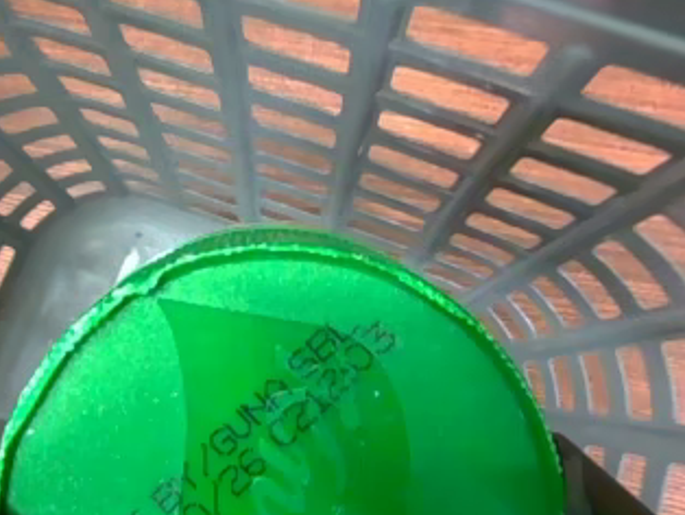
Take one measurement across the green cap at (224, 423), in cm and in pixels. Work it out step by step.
Actual span ≈ 6.3 cm
Edges: (9, 423), (542, 423)
Apparent span = 542 - 9 = 533 px
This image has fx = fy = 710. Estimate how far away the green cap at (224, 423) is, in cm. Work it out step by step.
Depth = focal length × actual span / apparent span = 710 × 6.3 / 533 = 8.4 cm
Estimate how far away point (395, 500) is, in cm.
8.3
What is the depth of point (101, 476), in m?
0.082
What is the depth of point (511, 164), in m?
0.172
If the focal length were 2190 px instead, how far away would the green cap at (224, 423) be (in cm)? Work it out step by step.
Depth = focal length × actual span / apparent span = 2190 × 6.3 / 533 = 25.9 cm
